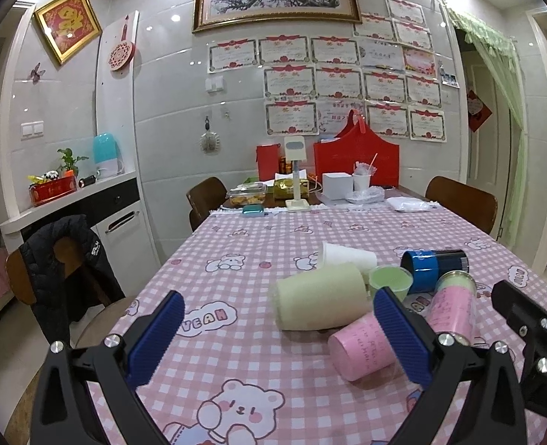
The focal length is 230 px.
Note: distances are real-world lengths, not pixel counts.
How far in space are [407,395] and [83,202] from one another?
3.997 ft

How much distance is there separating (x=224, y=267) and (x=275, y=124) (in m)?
0.893

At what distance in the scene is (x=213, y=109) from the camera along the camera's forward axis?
107.4cm

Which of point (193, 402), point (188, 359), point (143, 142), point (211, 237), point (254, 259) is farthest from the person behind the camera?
point (143, 142)

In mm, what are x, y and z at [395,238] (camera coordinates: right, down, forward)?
(277, 36, 468)

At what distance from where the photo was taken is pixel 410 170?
1.107 m

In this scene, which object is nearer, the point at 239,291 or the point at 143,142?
the point at 239,291

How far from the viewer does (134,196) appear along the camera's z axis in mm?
1174

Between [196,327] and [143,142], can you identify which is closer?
[196,327]

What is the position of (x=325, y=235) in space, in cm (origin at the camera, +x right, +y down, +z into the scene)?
(11.9, 3.0, 51.4)

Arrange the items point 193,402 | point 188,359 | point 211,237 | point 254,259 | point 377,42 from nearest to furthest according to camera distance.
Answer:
point 193,402 < point 188,359 < point 254,259 < point 211,237 < point 377,42

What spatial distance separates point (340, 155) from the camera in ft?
3.095

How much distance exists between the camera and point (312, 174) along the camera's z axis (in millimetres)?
1109

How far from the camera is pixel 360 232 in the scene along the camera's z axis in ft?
1.688

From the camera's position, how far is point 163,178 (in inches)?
48.04

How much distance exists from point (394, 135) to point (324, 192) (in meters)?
0.621

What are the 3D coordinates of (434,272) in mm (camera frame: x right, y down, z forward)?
(224, 70, 258)

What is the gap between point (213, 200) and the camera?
0.858 metres

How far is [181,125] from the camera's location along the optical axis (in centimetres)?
111.1

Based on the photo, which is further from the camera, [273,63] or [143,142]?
[143,142]

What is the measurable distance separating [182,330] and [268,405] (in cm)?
15.4

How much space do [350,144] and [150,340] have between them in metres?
1.002

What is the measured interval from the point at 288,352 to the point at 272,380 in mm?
42
